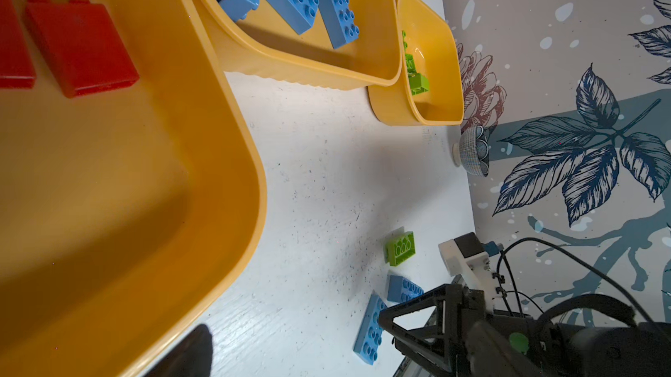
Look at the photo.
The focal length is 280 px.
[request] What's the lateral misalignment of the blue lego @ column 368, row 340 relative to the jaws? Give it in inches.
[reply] It's 1.4 in right.
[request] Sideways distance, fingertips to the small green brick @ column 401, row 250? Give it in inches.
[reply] 3.5 in right to line up with the small green brick @ column 401, row 250.
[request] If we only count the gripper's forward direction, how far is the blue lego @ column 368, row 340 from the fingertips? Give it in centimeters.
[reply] About 14.4 cm, forward only.
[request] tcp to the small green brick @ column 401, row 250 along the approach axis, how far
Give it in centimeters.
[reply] 24.6 cm more.
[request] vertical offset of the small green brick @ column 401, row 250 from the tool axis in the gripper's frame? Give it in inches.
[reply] The up/down move of the end effector in its own frame that lines it up with the small green brick @ column 401, row 250 is 6.9 in down.
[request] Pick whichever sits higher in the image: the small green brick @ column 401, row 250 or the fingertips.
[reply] The small green brick @ column 401, row 250 is higher in the image.
